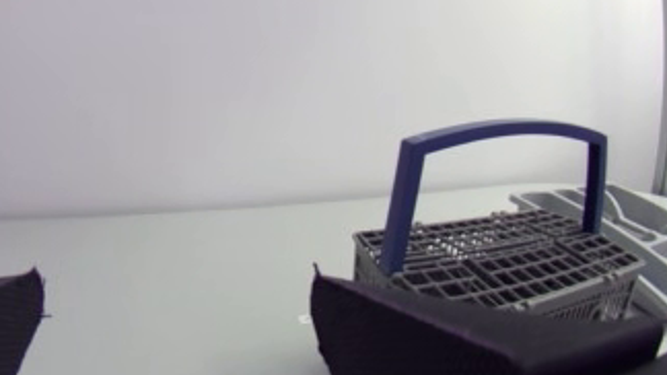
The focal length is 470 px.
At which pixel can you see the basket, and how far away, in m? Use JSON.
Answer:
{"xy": [507, 250], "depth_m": 0.350}

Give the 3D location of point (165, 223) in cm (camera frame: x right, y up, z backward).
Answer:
(-26.5, -5.9, -70.9)

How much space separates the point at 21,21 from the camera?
0.60m

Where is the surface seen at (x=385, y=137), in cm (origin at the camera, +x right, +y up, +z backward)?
(10.2, 9.4, -88.7)

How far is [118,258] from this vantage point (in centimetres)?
57.4

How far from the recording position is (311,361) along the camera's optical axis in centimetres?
40.0

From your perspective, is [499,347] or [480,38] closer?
[499,347]

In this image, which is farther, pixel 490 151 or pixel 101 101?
pixel 490 151

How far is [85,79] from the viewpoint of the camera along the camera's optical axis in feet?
2.19

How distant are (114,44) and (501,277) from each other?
661 mm

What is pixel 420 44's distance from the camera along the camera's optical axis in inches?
34.12

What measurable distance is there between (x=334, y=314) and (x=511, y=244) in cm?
30.0

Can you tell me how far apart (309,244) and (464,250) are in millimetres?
340

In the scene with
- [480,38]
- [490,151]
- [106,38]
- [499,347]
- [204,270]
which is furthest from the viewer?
[490,151]

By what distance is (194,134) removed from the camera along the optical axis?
0.76 metres

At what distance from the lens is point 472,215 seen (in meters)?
0.80

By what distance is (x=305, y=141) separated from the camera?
83.2cm

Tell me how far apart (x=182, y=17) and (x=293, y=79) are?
0.715 ft
